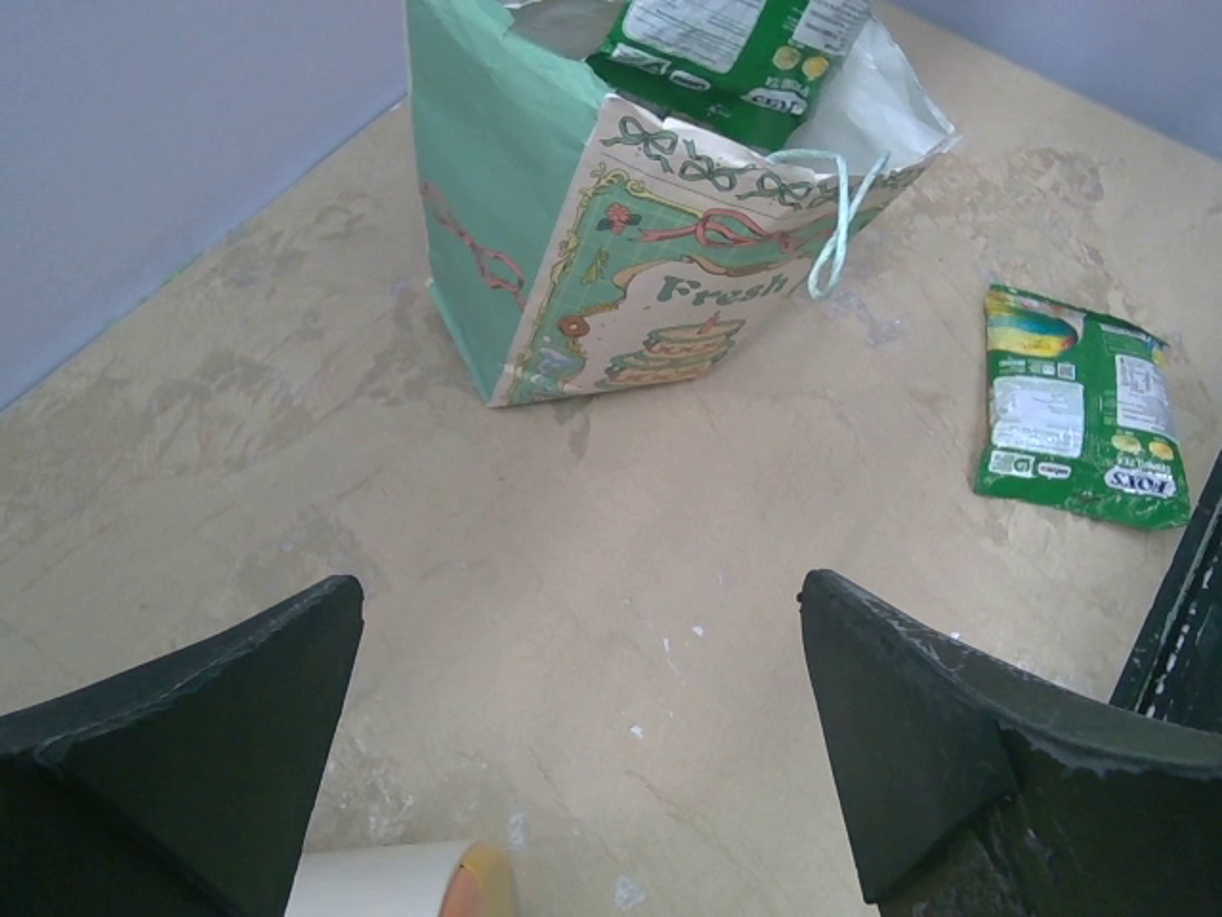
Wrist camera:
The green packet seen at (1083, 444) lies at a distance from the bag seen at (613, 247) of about thirty-six centimetres.
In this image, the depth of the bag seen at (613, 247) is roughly thirty-seven centimetres.
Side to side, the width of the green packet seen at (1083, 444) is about twelve centimetres.
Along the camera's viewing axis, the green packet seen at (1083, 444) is fifty centimetres out.
